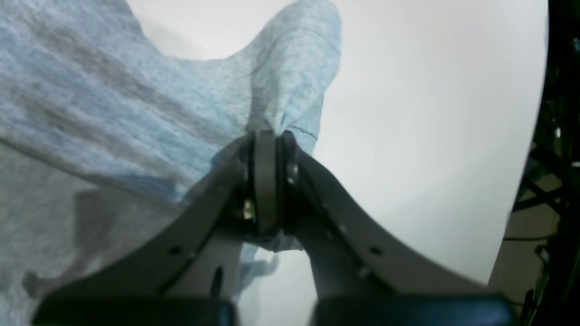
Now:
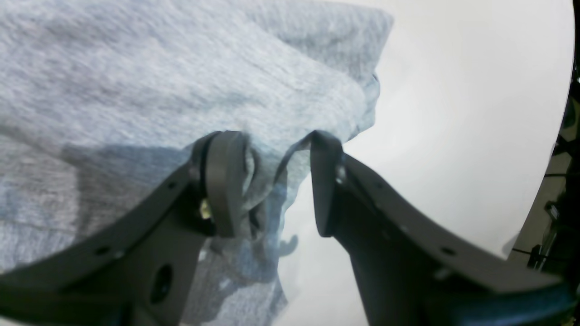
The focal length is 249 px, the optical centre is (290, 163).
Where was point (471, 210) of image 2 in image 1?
hidden
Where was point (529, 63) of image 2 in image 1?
[465, 138]
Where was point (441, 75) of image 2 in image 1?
[385, 156]
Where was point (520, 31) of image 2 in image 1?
[453, 114]
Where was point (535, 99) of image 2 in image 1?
[476, 167]
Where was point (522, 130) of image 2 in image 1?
[468, 193]
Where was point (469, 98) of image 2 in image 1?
[414, 171]
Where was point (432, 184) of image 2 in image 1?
hidden
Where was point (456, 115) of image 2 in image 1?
[403, 186]
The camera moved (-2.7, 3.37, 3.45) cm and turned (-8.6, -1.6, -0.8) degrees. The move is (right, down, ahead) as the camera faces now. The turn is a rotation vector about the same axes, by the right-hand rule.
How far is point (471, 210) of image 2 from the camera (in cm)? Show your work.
In image 1: hidden, so can't triangulate
Depth ≈ 28.9 cm
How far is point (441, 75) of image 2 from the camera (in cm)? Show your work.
In image 1: (385, 156)
Lens distortion: small
Corrected for the turn = (385, 156) rotated by (8.6, 1.6, 0.8) degrees = (395, 119)
Disparity in x = 395 − 441 = -46 px
Pixels from centre = 395 − 290 = 105 px
Depth = (focal length × move right − pixels from centre × move ahead) / disparity = (249 × (-2.7) − 105 × 3.45) / (-46) = (-672.3 − 362.25) / (-46) = -1034.55 / (-46) = 22.5 cm
